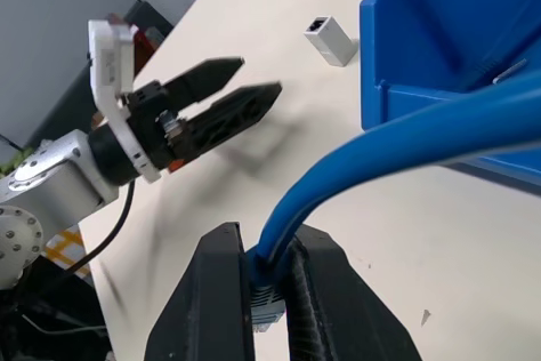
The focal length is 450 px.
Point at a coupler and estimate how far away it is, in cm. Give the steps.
Location: (330, 38)
Opposite edges: (310, 24), (351, 57)
Span in pixels = √((351 − 310)² + (57 − 24)²) = 53 px
True span ≈ 3.9 cm
Distance from the camera = focal length × true span / span in pixels = 450 × 3.9 / 53 = 33.1 cm
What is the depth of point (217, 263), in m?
0.08
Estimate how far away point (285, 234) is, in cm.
7.3
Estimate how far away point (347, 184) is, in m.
0.06
